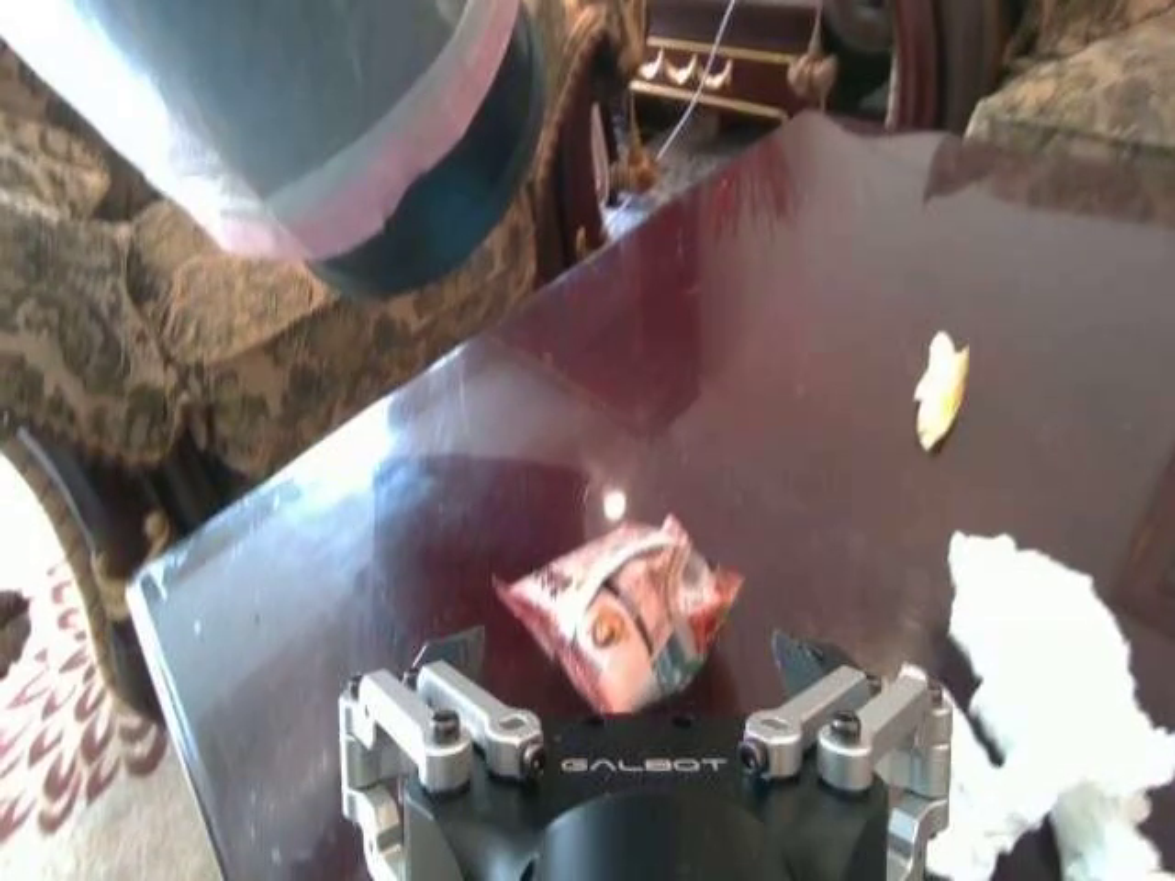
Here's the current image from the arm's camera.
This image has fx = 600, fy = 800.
The distance between the lens and the small white scrap at x=940, y=390 is 39.3 cm.
Width-wise, the small white scrap at x=940, y=390 comes in at 2.9 cm.
Judging from the image, the small white scrap at x=940, y=390 is about 6.8 cm long.
